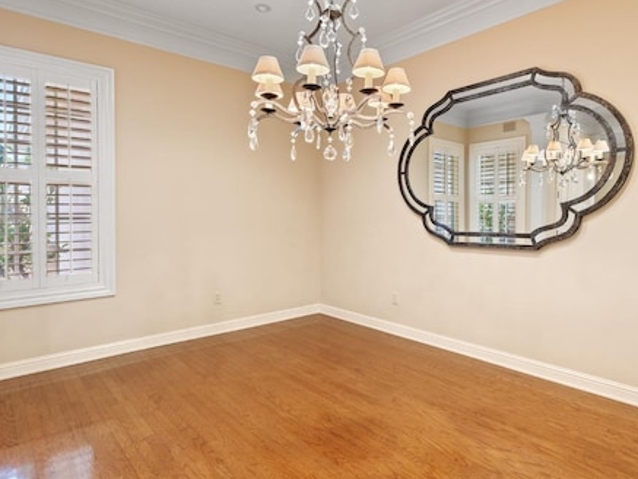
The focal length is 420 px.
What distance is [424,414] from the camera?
2733mm

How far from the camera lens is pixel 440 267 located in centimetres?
397

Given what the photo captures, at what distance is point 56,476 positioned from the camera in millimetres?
2278

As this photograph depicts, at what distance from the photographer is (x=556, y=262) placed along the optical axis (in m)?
3.10

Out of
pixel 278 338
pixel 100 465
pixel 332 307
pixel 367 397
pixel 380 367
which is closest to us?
pixel 100 465

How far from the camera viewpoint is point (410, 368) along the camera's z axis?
3.50 metres

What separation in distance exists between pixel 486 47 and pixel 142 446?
3.85m

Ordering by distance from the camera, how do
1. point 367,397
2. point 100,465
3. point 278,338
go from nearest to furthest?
1. point 100,465
2. point 367,397
3. point 278,338

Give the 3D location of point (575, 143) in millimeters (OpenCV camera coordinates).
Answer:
(1925, -714, 2930)

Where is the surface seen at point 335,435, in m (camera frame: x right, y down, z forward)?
(0.11, 1.14, 2.53)

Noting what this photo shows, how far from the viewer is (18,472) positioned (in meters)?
2.33

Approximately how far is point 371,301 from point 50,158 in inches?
130

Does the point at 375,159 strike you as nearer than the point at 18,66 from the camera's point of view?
No

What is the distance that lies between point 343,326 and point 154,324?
1.95 metres

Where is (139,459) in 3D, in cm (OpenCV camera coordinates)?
(-93, 115, 239)

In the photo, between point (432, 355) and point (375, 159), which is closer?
point (432, 355)

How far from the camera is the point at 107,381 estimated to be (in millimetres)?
3455

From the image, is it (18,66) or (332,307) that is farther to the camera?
(332,307)

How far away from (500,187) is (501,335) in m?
1.26

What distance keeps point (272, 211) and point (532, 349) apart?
3055 millimetres

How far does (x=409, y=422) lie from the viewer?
104 inches

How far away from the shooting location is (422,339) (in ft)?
13.6

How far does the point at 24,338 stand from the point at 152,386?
119 cm
